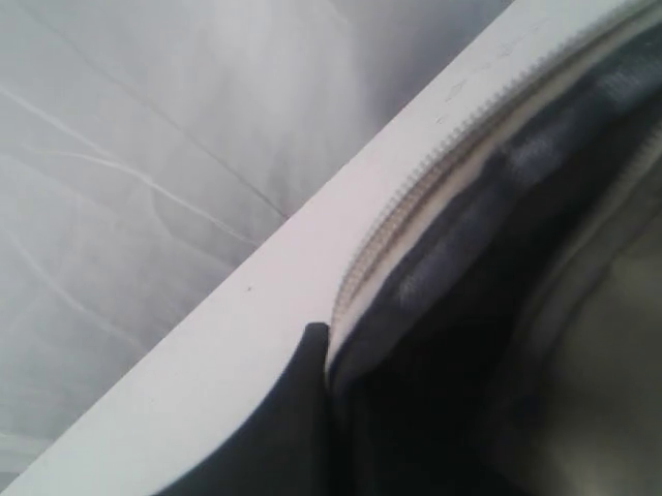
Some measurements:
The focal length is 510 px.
The spot at (110, 69) and the spot at (55, 472) differ in depth, and the closer of them is the spot at (110, 69).
The vector from the spot at (332, 260) to the spot at (112, 184) has a length of 18.2 cm.
The distance from the camera to the spot at (206, 258) is 48.0 cm.
The spot at (244, 381) and the spot at (55, 472) are 20.5 cm apart.
The distance from the spot at (206, 258) to the spot at (110, 69) is 19.4 cm.
